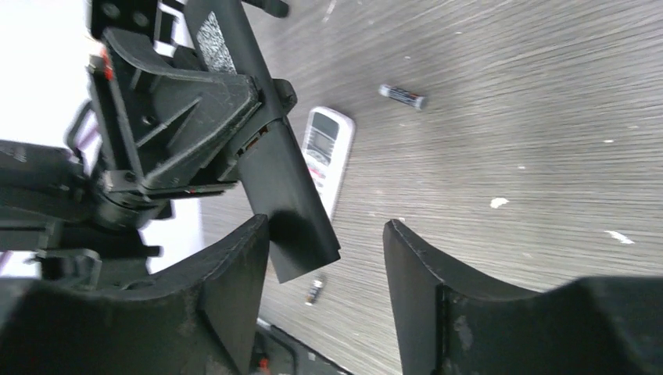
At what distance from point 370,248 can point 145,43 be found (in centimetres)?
23.6

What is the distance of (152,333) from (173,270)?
0.04 metres

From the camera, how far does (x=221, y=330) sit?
8.6cm

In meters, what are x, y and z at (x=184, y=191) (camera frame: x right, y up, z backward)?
(-0.085, -0.001, -0.192)

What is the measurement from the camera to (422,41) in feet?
0.84

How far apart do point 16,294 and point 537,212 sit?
23.3 cm

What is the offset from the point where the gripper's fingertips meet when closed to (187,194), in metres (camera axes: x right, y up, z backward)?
(-0.083, 0.014, -0.050)

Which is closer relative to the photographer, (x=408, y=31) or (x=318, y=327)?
(x=408, y=31)

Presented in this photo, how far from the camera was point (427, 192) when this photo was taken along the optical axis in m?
0.27

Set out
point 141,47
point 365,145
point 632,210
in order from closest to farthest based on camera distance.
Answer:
point 632,210, point 141,47, point 365,145

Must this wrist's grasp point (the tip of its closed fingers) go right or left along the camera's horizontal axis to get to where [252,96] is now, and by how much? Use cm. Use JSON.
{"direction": "left", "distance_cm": 3.1}

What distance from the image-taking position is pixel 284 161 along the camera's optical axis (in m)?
0.14

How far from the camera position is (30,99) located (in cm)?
56.5

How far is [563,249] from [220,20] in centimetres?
22.5

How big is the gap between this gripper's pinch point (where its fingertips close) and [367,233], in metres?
0.17

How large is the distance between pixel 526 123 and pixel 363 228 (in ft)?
0.55

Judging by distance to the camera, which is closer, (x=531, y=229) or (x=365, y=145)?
(x=531, y=229)

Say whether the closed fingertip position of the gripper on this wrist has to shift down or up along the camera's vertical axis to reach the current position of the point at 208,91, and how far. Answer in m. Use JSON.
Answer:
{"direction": "up", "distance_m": 0.062}

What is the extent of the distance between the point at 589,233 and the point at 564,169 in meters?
0.04

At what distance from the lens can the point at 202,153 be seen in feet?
0.54

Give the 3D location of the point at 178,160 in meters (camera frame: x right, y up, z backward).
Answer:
(-0.074, 0.014, -0.162)

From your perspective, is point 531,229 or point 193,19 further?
point 531,229

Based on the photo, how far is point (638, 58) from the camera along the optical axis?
0.17 m

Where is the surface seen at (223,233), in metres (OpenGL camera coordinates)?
(-0.194, -0.078, -0.594)

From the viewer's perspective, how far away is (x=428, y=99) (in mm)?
257

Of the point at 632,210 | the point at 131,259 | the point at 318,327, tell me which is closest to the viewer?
the point at 632,210

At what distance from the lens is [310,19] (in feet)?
1.18
